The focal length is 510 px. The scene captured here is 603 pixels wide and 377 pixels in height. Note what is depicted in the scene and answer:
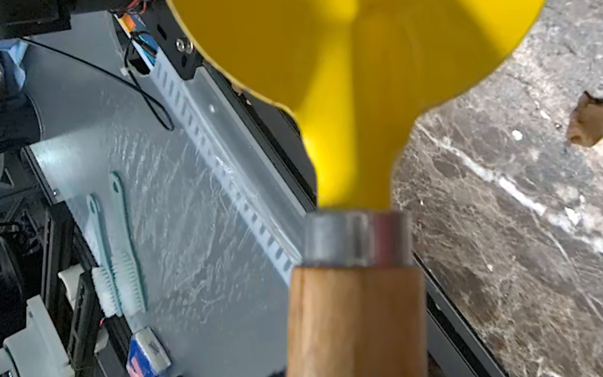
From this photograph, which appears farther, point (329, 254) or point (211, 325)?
point (211, 325)

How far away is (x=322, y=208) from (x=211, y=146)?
0.346 meters

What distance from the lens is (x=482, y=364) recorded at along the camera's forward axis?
0.946ft

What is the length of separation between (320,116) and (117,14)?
42.2 cm

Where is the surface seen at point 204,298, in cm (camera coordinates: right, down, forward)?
(-9.2, 9.5, 53.4)

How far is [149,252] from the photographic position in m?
0.608

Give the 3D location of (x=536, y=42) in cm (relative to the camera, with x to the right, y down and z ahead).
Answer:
(9.9, -5.7, 20.2)

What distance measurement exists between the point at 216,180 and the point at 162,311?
24.8cm

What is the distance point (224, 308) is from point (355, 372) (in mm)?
444

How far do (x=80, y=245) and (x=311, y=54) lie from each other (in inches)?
32.14

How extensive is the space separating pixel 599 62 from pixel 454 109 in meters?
0.072

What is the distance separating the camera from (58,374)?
0.959 meters

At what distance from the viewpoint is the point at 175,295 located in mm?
587

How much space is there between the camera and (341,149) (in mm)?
86

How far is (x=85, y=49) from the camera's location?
0.571 m

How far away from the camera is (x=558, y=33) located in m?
0.194

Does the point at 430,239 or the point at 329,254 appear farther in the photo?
the point at 430,239

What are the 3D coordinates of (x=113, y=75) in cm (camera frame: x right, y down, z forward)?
(-19.0, -11.0, 53.4)

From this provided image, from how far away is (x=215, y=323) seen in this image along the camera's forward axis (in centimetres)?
53.2

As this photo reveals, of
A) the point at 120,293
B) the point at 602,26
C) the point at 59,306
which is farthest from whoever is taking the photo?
the point at 59,306

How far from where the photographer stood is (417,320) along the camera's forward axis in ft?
0.263

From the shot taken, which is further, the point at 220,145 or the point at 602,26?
the point at 220,145

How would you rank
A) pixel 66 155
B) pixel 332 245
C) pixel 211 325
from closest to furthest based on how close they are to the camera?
pixel 332 245, pixel 211 325, pixel 66 155
